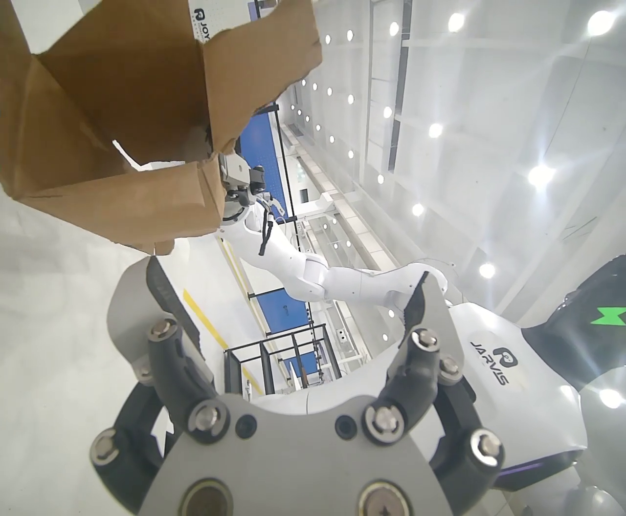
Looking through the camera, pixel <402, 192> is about 5.26 meters away.
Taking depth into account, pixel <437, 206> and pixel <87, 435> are 5.36 meters apart.
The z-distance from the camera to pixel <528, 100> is 2.79 meters.
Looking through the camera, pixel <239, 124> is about 0.09 meters away.
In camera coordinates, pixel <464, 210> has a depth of 4.12 meters.
